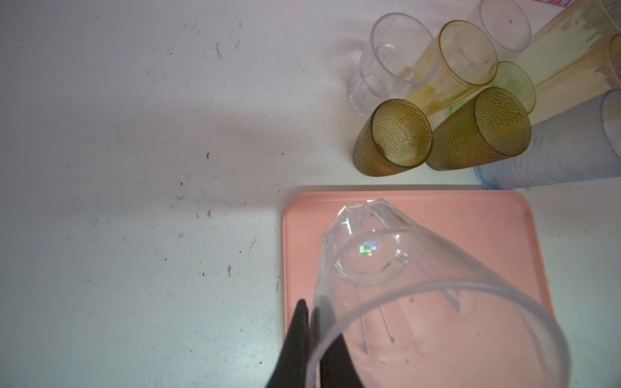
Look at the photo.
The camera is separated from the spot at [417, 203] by 12 in.
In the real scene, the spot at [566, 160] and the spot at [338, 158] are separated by 10 in, point to point.
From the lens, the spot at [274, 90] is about 11 in away.
